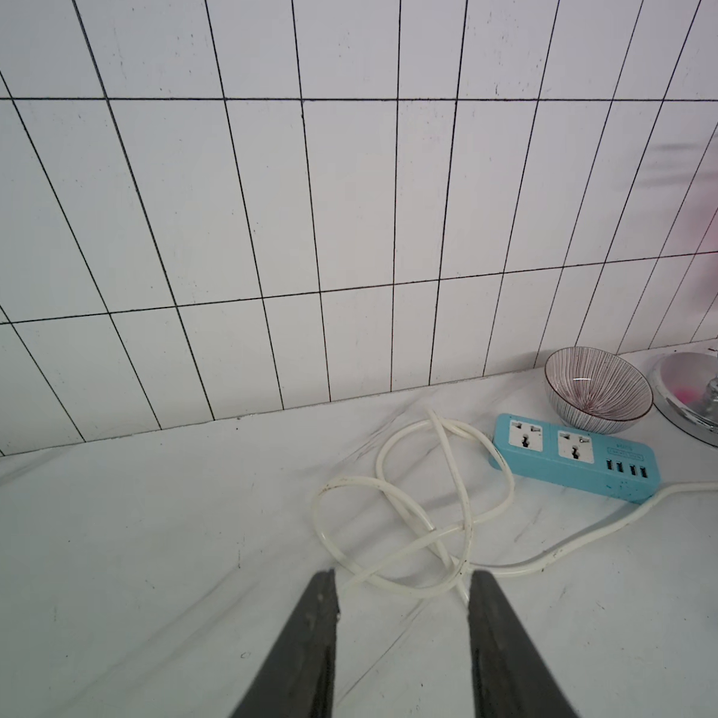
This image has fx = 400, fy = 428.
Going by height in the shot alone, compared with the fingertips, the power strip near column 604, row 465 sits higher.
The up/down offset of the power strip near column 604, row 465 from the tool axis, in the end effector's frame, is 17.1 centimeters down.
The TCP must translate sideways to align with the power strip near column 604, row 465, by 20.1 centimeters to the right.
